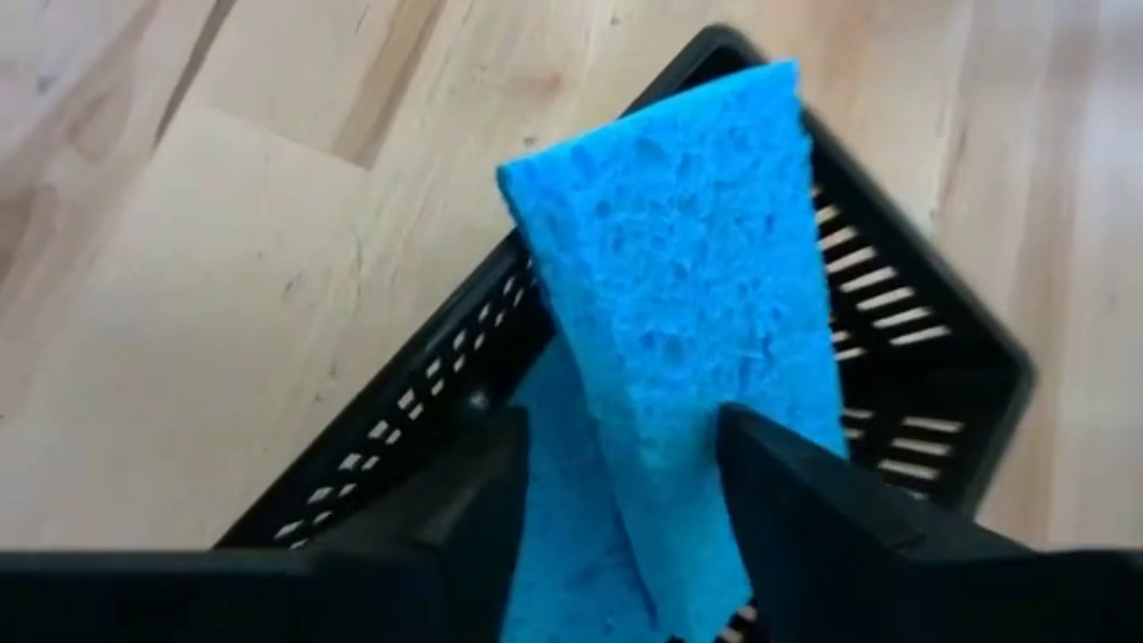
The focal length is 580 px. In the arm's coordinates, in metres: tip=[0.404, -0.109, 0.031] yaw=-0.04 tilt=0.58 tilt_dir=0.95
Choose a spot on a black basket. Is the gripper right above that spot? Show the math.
Black basket: pixel (934, 365)
Where the gripper would land: (566, 422)
Offset right in the image ≈ 0.073 m
Offset up in the image ≈ 0.013 m
Image right, in the arm's axes = (cos(yaw), sin(yaw)) = (cos(-0.04), sin(-0.04)) = (0.999, -0.040)
Image up, in the arm's axes = (-sin(yaw), cos(yaw)) = (0.040, 0.999)
Move = offset right · image right + offset up · image up = 0.073 · (0.999, -0.040) + 0.013 · (0.040, 0.999) = (0.073, 0.010) m
Goal = tip + move = (0.404, -0.109) + (0.073, 0.010) = (0.477, -0.099) m
Length of the move = √(0.073² + 0.010²) = 0.074 m
Lined up (within 0.02 m)? 0.074 ≥ 0.02, so no
